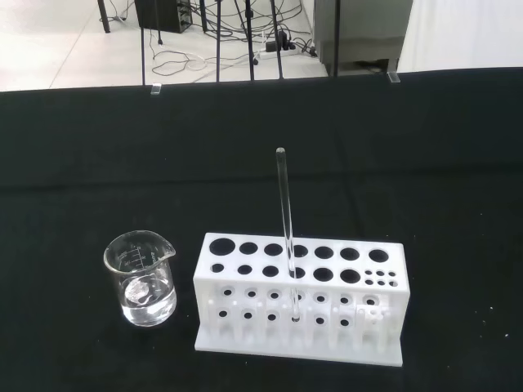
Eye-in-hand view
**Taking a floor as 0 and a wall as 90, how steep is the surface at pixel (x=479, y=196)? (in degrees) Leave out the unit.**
0

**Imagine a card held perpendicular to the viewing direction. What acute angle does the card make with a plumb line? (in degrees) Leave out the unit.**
40

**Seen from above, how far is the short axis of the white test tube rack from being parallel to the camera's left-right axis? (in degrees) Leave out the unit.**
82

